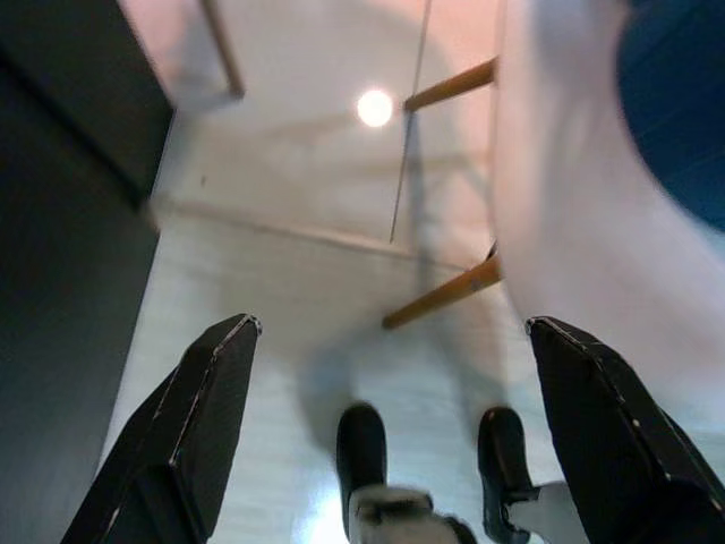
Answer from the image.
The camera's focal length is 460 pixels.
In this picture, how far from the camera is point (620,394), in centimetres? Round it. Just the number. 8
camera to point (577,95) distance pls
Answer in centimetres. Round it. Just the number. 31
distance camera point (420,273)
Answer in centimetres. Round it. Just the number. 70
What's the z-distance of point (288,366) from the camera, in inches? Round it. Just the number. 25
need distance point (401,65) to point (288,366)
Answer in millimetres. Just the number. 528
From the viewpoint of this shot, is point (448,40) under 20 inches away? No
